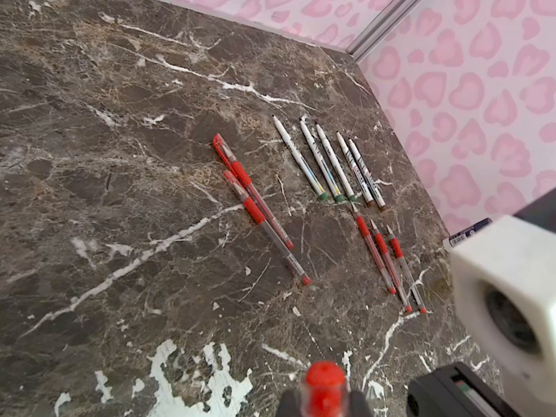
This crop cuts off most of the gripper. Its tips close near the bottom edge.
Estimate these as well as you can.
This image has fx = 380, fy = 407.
Q: What's the distance to the red cap at column 325, row 396 from the camera position? [cm] Answer in a sentence.
A: The estimated depth of the red cap at column 325, row 396 from the camera is 7.9 cm.
Q: In the gripper's frame, what's the up/down move from the current aim to the red cap at column 325, row 396? [cm] Answer in a sentence.
A: Viewed through the wrist-mounted camera, the red cap at column 325, row 396 is displaced vertically from the gripper's boresight by 1.7 cm up.
